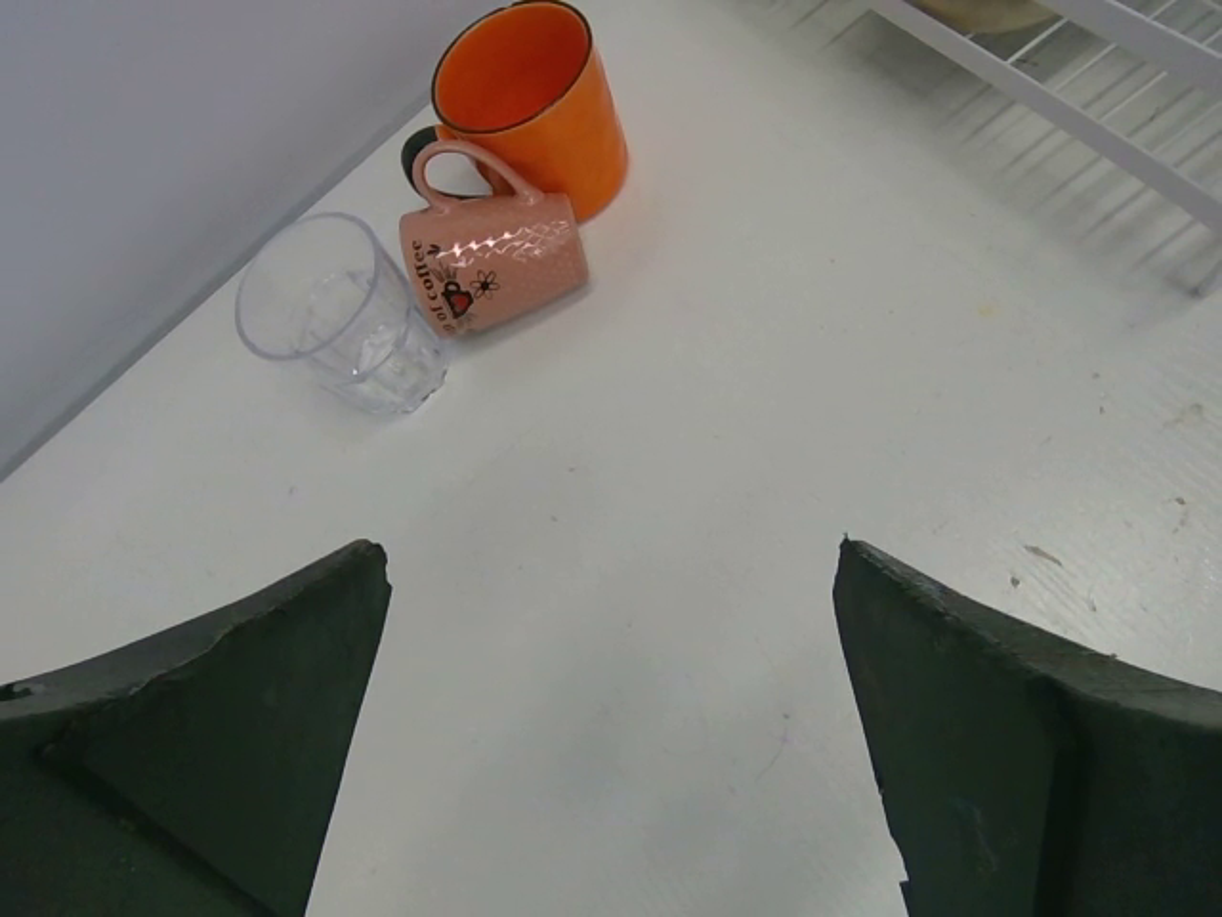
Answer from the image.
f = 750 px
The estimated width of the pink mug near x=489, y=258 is 8.8 cm.
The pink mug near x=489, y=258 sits 37.9 cm from the camera.
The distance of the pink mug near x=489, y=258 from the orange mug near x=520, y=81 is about 12.1 cm.
